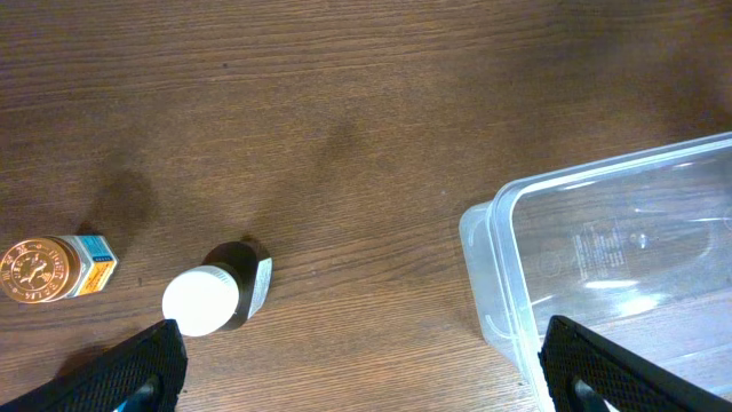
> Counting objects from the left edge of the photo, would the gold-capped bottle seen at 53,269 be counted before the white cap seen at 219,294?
Yes.
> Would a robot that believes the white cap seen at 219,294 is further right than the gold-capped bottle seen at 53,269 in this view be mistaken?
No.
